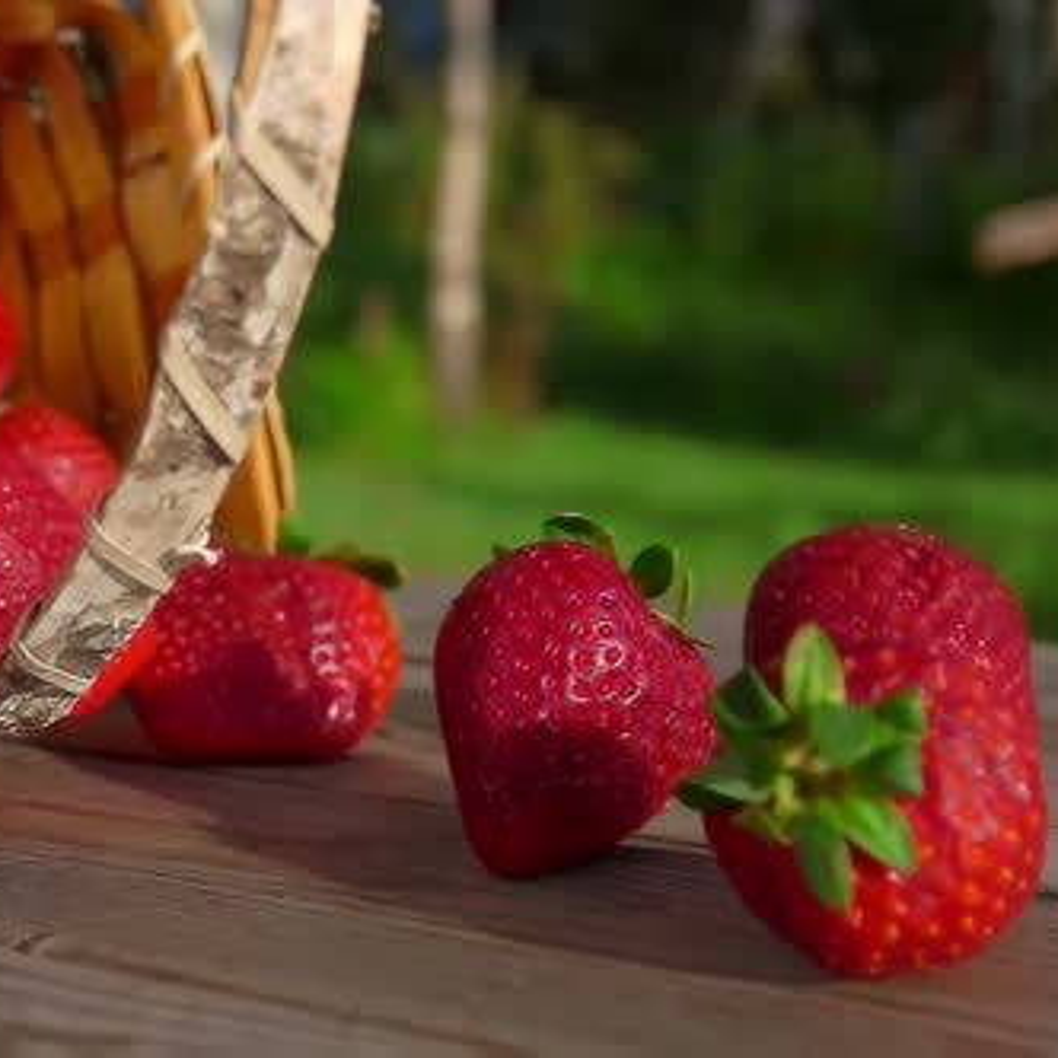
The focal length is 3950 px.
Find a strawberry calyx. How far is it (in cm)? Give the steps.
Location: (817, 766)
Edges: (747, 670), (903, 871)
Size in the image = √((903 − 747)² + (871 − 670)²) = 254 px
Actual size ≈ 2.8 cm
Distance from the camera = focal length × actual size ÷ size in the image = 3950 × 2.8 ÷ 254 = 43.5 cm
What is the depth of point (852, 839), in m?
0.432
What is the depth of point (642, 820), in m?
0.507
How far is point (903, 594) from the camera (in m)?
0.462
